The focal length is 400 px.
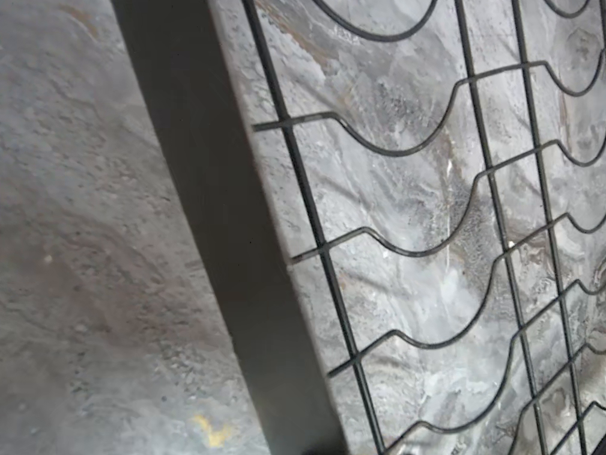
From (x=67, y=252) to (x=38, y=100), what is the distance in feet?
0.12

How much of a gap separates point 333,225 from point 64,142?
0.09 m

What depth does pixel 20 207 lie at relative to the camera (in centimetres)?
11.0

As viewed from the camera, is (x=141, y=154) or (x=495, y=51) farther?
(x=495, y=51)

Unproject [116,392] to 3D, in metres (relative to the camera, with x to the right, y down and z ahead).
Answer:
(-0.051, 0.044, 0.119)

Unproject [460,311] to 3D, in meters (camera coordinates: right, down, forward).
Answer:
(0.077, 0.039, 0.188)

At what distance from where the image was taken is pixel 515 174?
0.21 meters

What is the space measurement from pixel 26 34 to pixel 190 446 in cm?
11.4

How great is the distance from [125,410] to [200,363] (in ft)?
0.07

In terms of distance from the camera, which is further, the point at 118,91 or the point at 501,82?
the point at 501,82

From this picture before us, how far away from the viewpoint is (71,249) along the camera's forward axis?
4.52 inches

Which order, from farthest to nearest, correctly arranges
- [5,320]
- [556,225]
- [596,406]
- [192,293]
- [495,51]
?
[596,406] > [556,225] > [495,51] > [192,293] > [5,320]

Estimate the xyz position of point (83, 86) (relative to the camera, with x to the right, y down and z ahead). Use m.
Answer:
(-0.057, -0.034, 0.117)

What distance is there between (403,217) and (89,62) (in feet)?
0.39

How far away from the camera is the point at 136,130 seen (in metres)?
0.12

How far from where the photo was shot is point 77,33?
0.12 metres

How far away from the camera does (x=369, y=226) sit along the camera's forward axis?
16.1cm

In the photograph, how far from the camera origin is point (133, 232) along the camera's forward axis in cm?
12.2

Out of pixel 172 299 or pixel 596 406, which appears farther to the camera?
pixel 596 406

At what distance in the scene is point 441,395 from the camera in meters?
0.18

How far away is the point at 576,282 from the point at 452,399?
0.13 meters

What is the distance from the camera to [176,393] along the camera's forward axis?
12.6cm

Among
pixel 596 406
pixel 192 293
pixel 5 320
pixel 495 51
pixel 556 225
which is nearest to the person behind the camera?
pixel 5 320
